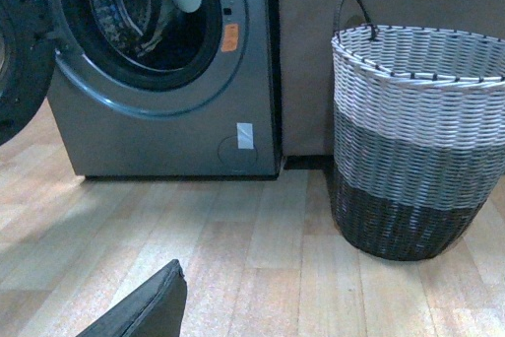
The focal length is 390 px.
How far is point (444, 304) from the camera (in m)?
0.770
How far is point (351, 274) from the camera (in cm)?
84.3
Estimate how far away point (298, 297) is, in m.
0.796
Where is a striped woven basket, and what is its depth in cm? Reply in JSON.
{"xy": [436, 104], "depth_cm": 65.5}
